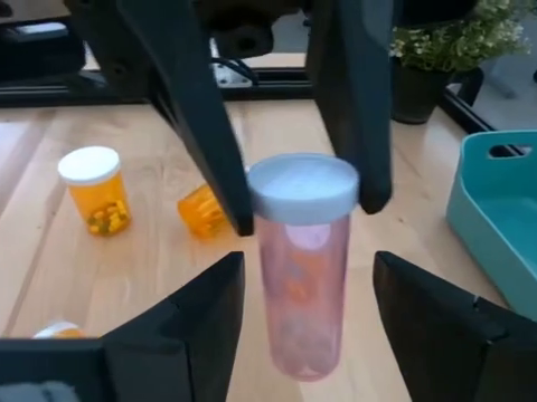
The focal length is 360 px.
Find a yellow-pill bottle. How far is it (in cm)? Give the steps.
Location: (88, 168)
Opposite edges: (80, 148), (122, 229)
Span in the image = √((122 − 80)² + (229 − 148)²) = 91 px
Actual span ≈ 7.5 cm
Depth = focal length × actual span ÷ span in the image = 360 × 7.5 ÷ 91 = 29.7 cm
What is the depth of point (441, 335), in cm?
7.0
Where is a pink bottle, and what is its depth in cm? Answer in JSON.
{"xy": [302, 183], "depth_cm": 8.1}
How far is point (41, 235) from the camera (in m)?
0.309
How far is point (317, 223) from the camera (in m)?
0.077
